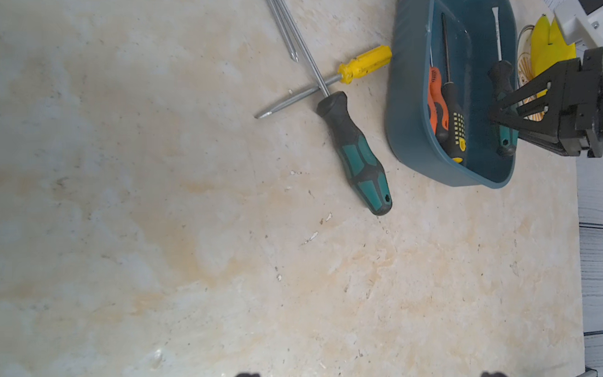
Answer this for the image: the spot at (x=478, y=98) closer to the camera than the black-and-green-handled screwdriver near (x=502, y=80)? -> No.
Is the spot at (x=460, y=169) more than 7.2 inches from where the picture was taken? -> Yes.
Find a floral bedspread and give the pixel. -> No floral bedspread in this image.
